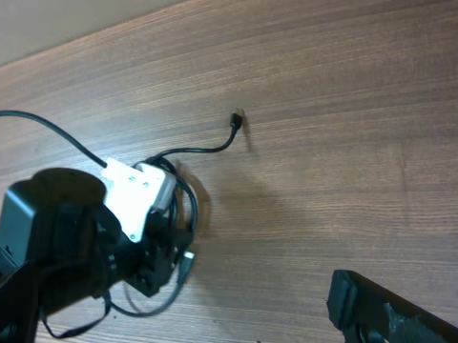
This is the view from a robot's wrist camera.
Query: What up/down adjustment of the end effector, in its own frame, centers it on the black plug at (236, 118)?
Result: down by 1.6 inches
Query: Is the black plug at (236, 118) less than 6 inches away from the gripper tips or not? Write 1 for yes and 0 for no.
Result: 0
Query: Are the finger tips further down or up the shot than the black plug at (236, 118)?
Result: down
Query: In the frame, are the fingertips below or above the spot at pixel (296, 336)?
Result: above
